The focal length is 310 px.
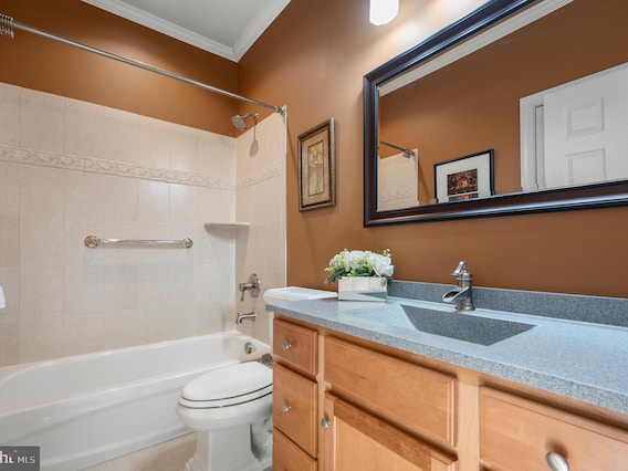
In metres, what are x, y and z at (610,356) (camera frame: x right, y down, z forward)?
(0.55, 0.22, 0.57)

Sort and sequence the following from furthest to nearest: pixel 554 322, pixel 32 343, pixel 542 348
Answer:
pixel 32 343 > pixel 554 322 > pixel 542 348

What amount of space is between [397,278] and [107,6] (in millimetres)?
2661

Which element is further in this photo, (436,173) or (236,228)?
(236,228)

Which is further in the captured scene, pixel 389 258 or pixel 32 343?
pixel 32 343

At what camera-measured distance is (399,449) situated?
71cm

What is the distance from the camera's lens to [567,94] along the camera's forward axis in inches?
35.7

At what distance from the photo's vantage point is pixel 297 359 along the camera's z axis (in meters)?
1.04

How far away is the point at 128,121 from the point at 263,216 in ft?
3.87

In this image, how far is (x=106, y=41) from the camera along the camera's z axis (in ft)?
7.23

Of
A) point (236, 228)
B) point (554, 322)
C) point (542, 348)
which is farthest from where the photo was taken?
point (236, 228)

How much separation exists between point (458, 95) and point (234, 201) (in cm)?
199

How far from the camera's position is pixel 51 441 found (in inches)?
59.7

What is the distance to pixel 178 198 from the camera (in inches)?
96.5

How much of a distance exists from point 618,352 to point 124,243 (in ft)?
8.27

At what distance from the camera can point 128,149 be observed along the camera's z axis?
2258mm

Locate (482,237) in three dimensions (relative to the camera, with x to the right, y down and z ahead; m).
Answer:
(0.59, 0.01, 1.08)

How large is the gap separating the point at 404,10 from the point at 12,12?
2.32 meters

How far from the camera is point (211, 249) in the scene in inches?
102

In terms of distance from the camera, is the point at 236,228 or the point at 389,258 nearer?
the point at 389,258

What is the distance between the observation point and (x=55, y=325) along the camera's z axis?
6.48 ft

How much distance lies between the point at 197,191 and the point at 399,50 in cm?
182

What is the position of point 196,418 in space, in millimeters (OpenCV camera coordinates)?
(-498, 776, 1328)
